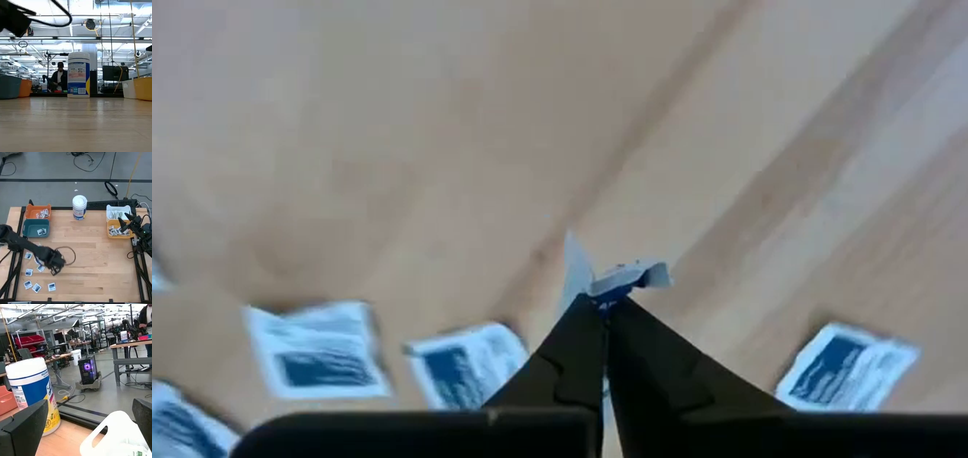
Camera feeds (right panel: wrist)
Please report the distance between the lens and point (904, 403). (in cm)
20.7
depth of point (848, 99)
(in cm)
15.4
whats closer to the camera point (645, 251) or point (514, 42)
point (514, 42)
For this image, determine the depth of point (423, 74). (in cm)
14.8
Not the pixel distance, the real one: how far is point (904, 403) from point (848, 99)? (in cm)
14.3
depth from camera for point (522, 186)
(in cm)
16.4
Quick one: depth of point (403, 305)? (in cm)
18.2
